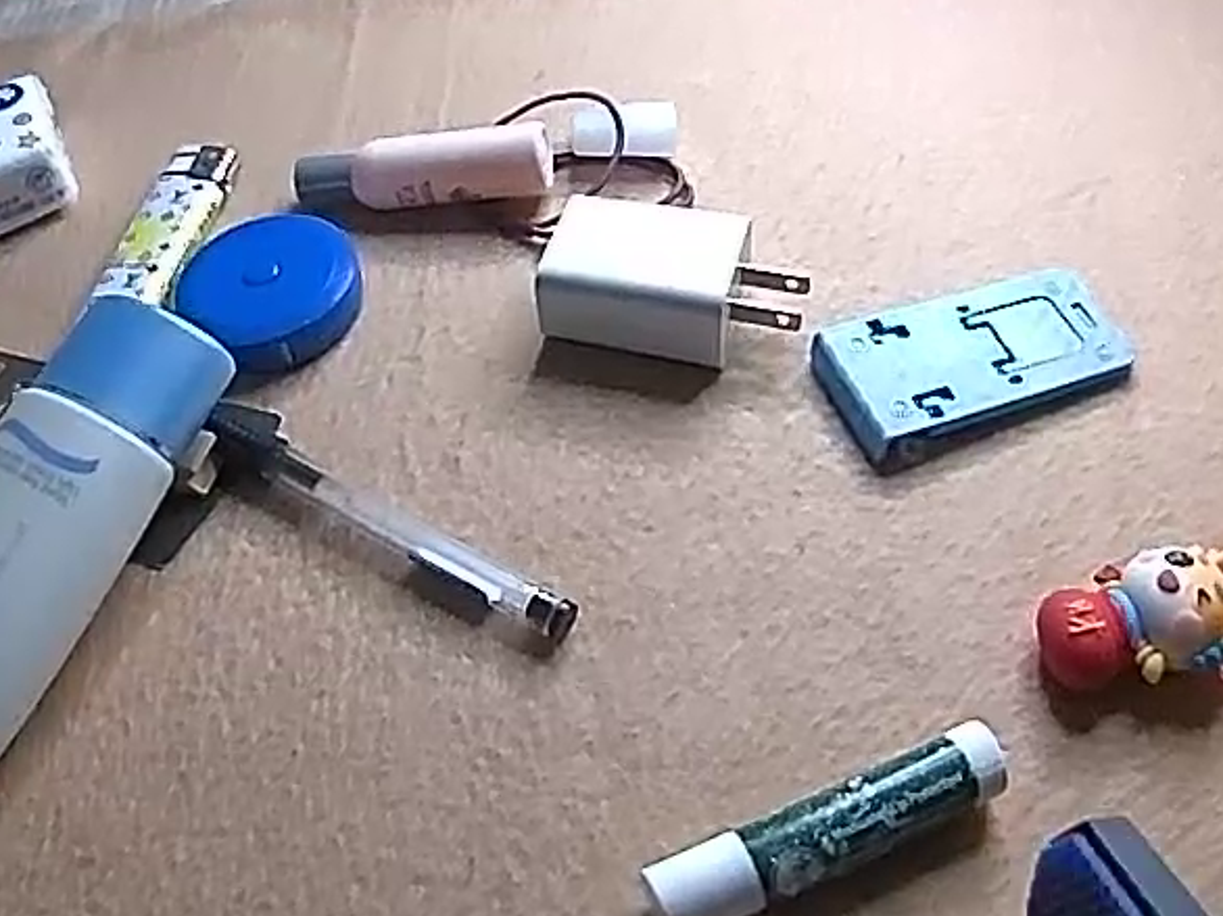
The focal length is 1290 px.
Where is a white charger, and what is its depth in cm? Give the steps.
Location: (645, 282)
Endpoints: (658, 355), (687, 208)
Size in the image = sqrt((687 - 658)^2 + (355 - 208)^2) = 150 px
Actual size ≈ 3.8 cm
Depth = focal length * actual size / size in the image = 1290 * 3.8 / 150 = 32.7 cm
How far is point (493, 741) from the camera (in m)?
0.26
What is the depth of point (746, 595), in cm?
26.8
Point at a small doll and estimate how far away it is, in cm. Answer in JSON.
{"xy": [1153, 627], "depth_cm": 23.2}
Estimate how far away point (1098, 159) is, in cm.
34.2
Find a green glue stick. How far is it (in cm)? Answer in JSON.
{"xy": [821, 825], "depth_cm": 21.9}
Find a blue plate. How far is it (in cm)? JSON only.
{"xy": [973, 362], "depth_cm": 29.2}
